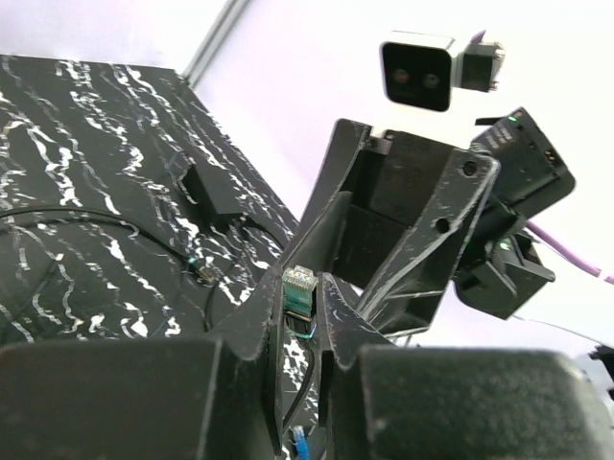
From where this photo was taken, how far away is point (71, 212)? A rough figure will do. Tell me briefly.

Maybe 18in.

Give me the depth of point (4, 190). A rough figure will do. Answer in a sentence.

It's 17in away.

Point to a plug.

(299, 289)

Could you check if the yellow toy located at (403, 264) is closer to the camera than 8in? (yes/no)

I can't see the yellow toy here.

